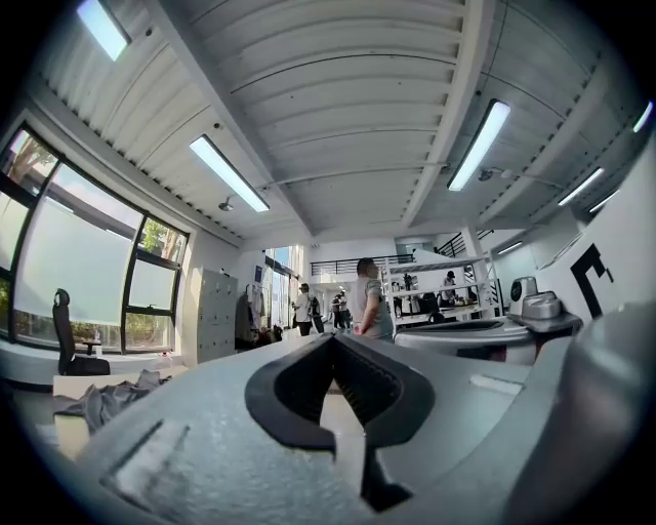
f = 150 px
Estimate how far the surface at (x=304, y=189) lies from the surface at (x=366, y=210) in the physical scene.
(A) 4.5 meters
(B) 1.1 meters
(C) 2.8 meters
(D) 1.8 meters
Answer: (B)
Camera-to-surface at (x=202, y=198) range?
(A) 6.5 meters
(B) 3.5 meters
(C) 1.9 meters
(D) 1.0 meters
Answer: (C)
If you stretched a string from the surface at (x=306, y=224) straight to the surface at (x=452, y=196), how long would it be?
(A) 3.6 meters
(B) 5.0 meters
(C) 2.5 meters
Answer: (C)
